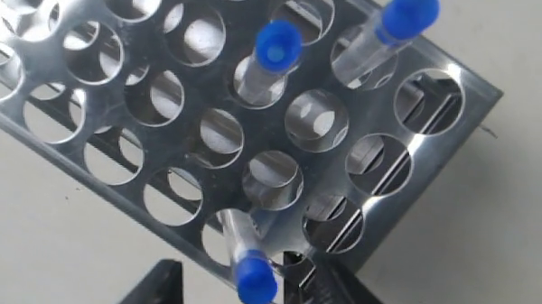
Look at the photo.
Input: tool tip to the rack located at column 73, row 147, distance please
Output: Roughly 8.5 centimeters.
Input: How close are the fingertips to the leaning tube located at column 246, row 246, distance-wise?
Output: 1.9 centimeters from the fingertips.
